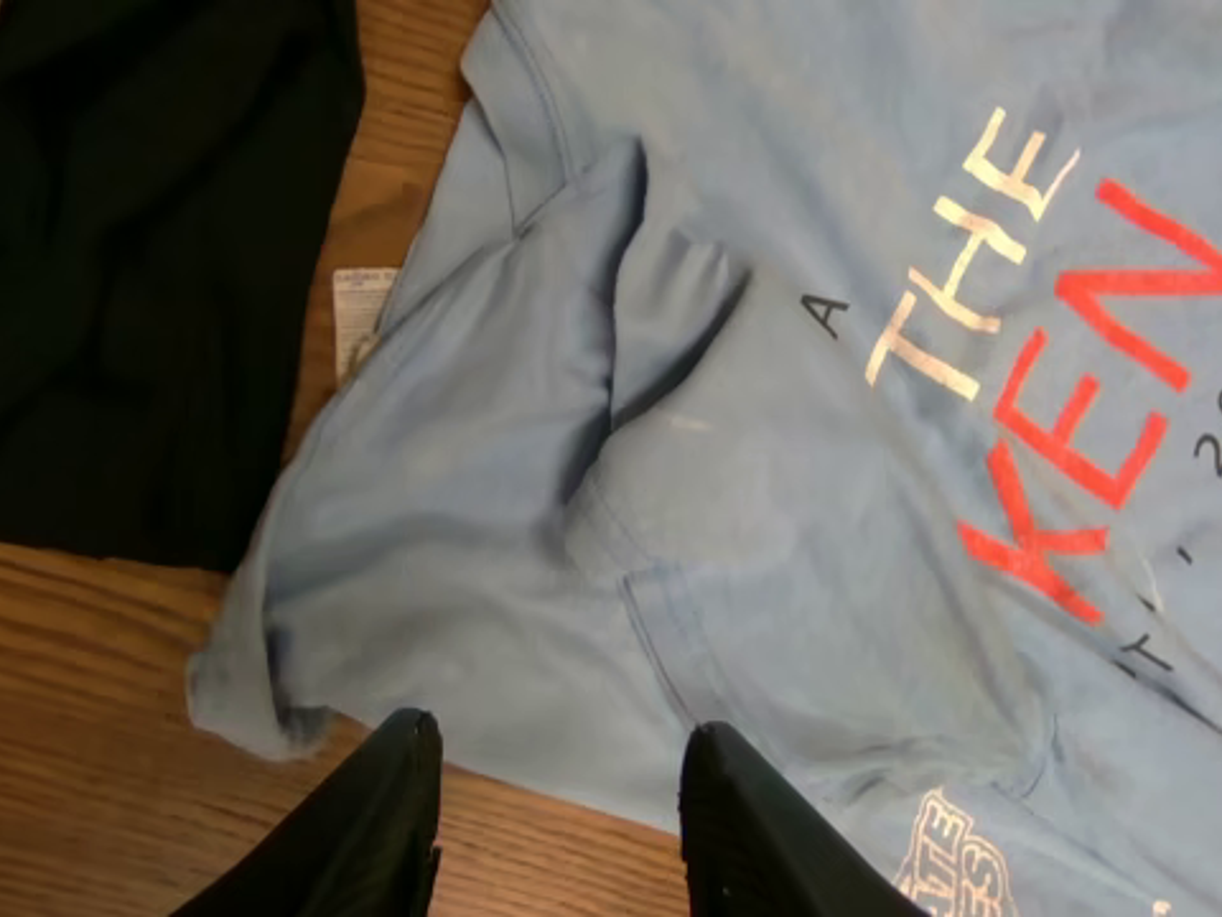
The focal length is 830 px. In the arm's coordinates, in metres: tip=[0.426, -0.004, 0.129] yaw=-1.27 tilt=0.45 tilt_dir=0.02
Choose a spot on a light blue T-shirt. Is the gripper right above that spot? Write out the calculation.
Light blue T-shirt: pixel (846, 441)
Going straight down, the gripper lands at: (497, 570)
Gap right in the picture ≈ 0.100 m
Gap up in the picture ≈ 0.037 m
Picture right, in the arm's axes = (cos(yaw), sin(yaw)) = (cos(-1.27), sin(-1.27)) = (0.296, -0.955)
Picture up, in the arm's axes = (-sin(yaw), cos(yaw)) = (0.955, 0.296)
Move = gap right · picture right + gap up · picture up = 0.100 · (0.296, -0.955) + 0.037 · (0.955, 0.296) = (0.065, -0.085) m
Goal = tip + move = (0.426, -0.004) + (0.065, -0.085) = (0.491, -0.089) m
Distance to move = √(0.065² + (-0.085)²) = 0.107 m
Lined up (within 0.02 m)? 0.107 ≥ 0.02, so no
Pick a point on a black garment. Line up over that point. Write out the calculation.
Black garment: pixel (70, 429)
Going straight down, the gripper lands at: (497, 570)
Gap right in the picture ≈ -0.102 m
Gap up in the picture ≈ 0.037 m
Picture right, in the arm's axes = (cos(yaw), sin(yaw)) = (cos(-1.27), sin(-1.27)) = (0.296, -0.955)
Picture up, in the arm's axes = (-sin(yaw), cos(yaw)) = (0.955, 0.296)
Move = gap right · picture right + gap up · picture up = -0.102 · (0.296, -0.955) + 0.037 · (0.955, 0.296) = (0.005, 0.108) m
Goal = tip + move = (0.426, -0.004) + (0.005, 0.108) = (0.431, 0.104) m
Distance to move = √(0.005² + 0.108²) = 0.108 m
Lined up to begin with (within 0.02 m)? 0.108 ≥ 0.02, so no
